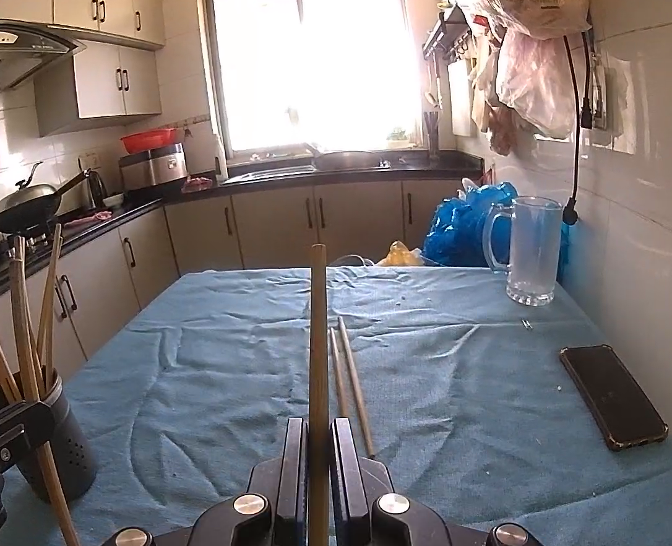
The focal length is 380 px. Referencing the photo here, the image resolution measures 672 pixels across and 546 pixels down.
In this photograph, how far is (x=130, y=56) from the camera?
1.652m

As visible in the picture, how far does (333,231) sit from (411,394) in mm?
1314

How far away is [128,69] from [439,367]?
7.060ft

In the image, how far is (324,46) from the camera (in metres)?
1.907

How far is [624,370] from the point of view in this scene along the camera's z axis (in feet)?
1.100

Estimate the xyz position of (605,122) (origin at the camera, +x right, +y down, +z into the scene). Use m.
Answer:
(0.480, -0.290, 0.516)

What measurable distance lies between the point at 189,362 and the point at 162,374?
1.51 inches

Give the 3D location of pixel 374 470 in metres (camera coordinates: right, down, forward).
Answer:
(0.011, 0.050, 0.088)

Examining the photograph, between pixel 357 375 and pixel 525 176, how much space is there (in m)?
0.889

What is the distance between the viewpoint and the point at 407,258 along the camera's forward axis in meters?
0.981

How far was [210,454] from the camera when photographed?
0.291 meters

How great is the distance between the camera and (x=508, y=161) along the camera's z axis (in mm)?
1117

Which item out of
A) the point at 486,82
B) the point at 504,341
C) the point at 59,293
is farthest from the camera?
the point at 59,293

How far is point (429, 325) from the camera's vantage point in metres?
0.483

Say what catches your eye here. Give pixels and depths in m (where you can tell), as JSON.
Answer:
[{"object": "phone", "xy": [613, 398], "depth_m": 0.299}, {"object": "paler chopstick", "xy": [317, 337]}]

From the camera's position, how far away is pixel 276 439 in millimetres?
308

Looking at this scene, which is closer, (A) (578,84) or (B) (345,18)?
(A) (578,84)

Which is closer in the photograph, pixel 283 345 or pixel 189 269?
pixel 283 345
